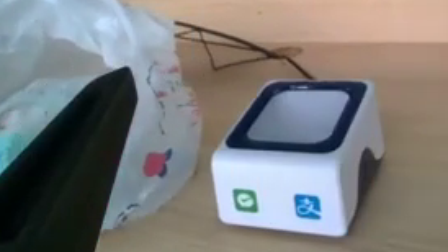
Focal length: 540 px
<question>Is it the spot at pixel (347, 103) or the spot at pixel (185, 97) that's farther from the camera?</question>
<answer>spot at pixel (185, 97)</answer>
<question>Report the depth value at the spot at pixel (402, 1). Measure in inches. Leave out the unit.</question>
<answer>24.6</answer>
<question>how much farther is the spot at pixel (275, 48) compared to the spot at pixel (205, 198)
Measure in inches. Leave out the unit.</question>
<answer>12.0</answer>
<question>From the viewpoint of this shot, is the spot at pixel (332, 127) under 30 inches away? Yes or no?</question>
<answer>yes</answer>
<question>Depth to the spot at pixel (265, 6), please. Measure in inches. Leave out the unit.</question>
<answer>29.2</answer>
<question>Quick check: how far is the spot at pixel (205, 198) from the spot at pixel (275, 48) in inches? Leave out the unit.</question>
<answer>14.0</answer>
